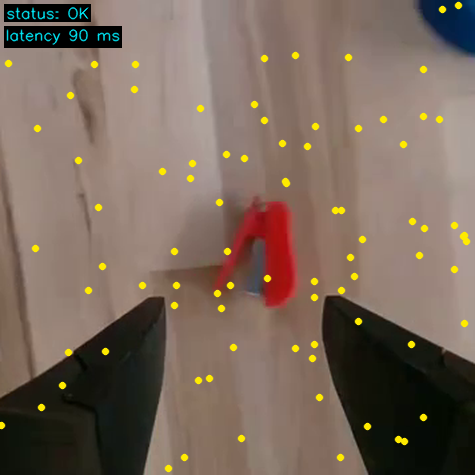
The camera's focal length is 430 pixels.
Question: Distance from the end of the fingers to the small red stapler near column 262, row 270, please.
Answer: 5.9 cm.

